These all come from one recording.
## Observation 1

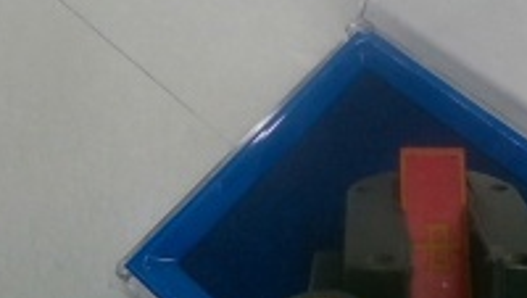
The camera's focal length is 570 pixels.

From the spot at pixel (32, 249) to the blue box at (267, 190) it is 6.5 cm.
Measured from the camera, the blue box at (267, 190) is 13.5 cm away.
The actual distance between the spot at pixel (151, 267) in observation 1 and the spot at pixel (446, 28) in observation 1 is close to 10.5 cm.
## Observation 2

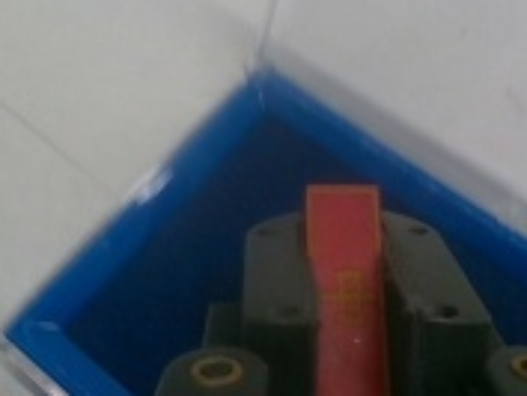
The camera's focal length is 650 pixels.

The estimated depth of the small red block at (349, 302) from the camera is 9.0 cm.
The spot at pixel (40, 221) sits 15.8 cm from the camera.
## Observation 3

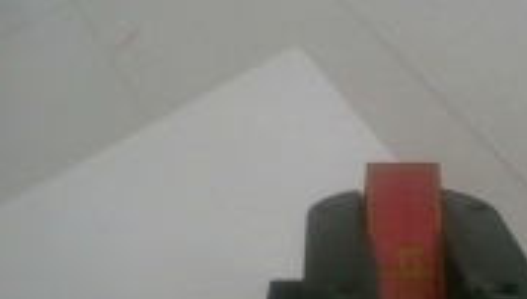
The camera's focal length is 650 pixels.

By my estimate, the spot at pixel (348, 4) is 26.5 cm from the camera.
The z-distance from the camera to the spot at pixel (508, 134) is 21.3 cm.
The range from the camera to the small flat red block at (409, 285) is 8.7 cm.
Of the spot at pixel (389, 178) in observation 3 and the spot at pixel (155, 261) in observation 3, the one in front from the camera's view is the spot at pixel (389, 178) in observation 3.
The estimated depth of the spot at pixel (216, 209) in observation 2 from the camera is 14.0 cm.
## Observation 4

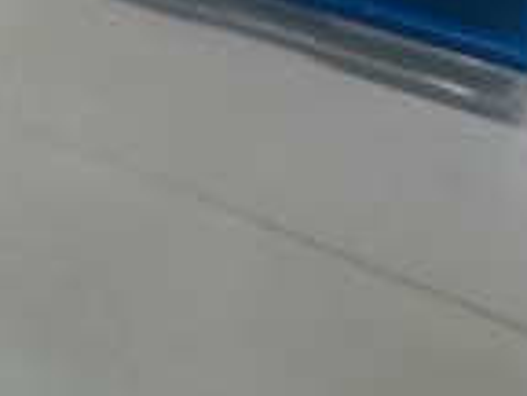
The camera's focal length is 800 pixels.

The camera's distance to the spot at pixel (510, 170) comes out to 19.8 cm.
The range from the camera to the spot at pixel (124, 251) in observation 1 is 15.3 cm.
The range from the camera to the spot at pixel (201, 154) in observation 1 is 16.1 cm.
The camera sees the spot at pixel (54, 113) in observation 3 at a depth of 26.4 cm.
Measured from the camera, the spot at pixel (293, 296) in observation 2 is 8.2 cm away.
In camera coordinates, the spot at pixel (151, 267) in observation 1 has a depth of 13.2 cm.
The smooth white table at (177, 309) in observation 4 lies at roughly 18.4 cm from the camera.
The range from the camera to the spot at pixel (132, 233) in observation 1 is 15.4 cm.
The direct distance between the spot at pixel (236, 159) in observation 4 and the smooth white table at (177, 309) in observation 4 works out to 4.1 cm.
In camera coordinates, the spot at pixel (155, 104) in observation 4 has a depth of 20.9 cm.
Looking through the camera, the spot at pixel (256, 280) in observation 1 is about 12.7 cm away.
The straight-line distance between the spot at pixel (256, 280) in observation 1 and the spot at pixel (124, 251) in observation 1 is 4.2 cm.
